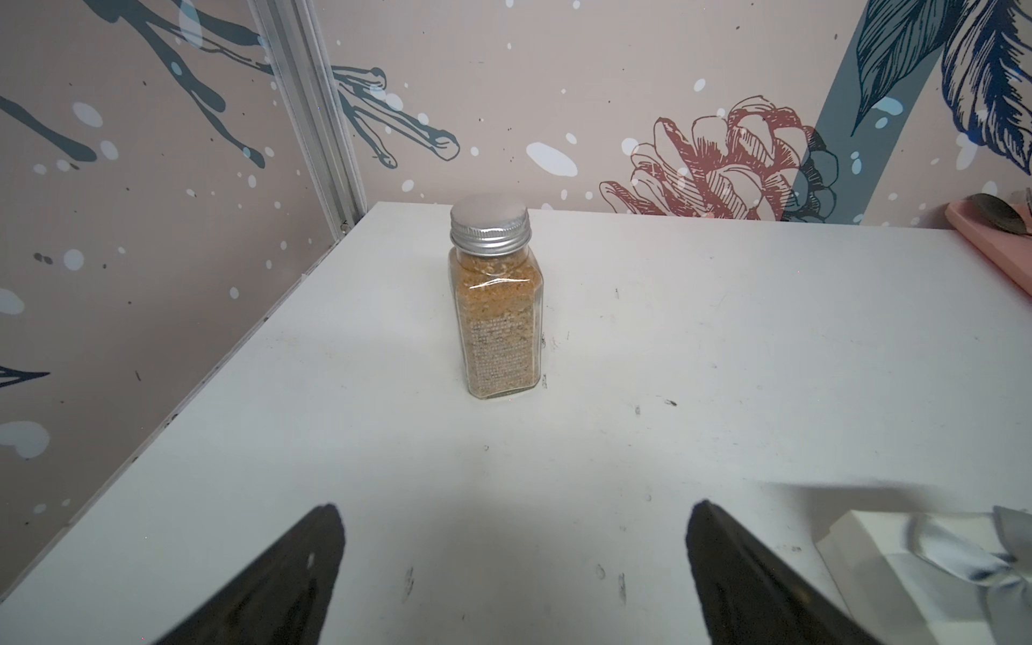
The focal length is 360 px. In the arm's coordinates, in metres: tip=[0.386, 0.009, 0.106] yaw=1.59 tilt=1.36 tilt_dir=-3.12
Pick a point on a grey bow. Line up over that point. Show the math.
Grey bow: at (940, 547)
Spot straight below the gripper: (517, 628)
Offset right in the picture ≈ 0.165 m
Offset up in the picture ≈ 0.015 m
Picture right, in the arm's axes = (cos(yaw), sin(yaw)) = (cos(1.59), sin(1.59)) = (-0.019, 1.000)
Picture up, in the arm's axes = (-sin(yaw), cos(yaw)) = (-1.000, -0.019)
Move = offset right * picture right + offset up * picture up = 0.165 * (-0.019, 1.000) + 0.015 * (-1.000, -0.019) = (-0.018, 0.165) m
Target = tip + move = (0.386, 0.009) + (-0.018, 0.165) = (0.368, 0.174) m
Distance to move = sqrt((-0.018)^2 + 0.165^2) = 0.166 m
Lined up before the move (within 0.02 m)? 0.166 >= 0.02, so no
